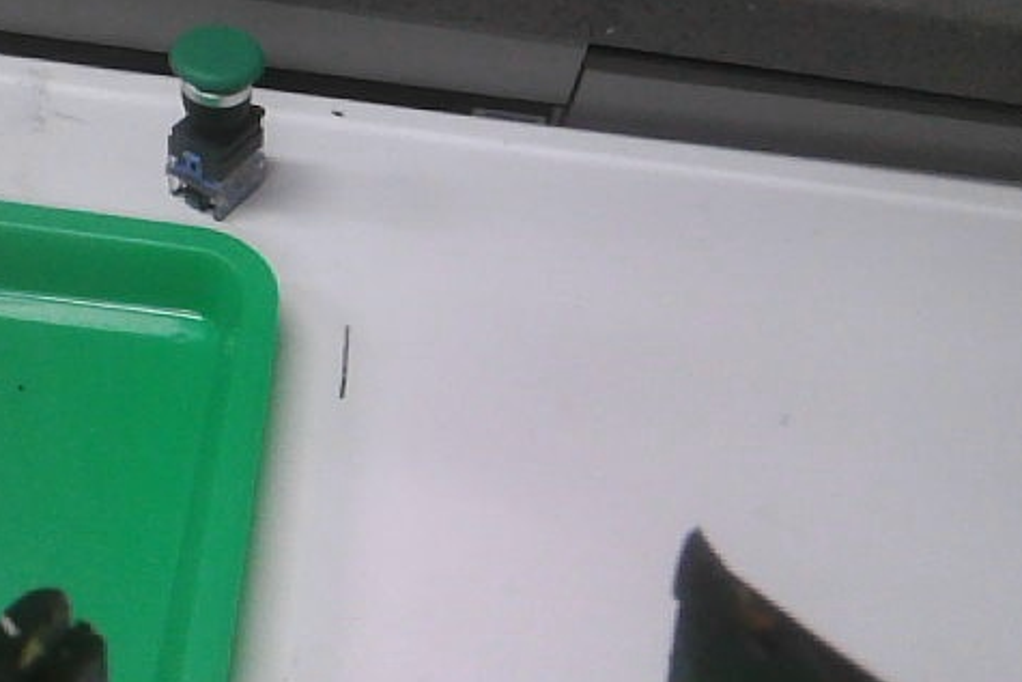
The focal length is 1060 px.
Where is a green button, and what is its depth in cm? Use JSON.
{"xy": [216, 59], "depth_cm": 42.8}
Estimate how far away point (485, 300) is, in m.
0.469
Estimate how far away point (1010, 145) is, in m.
0.549
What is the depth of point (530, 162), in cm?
52.7
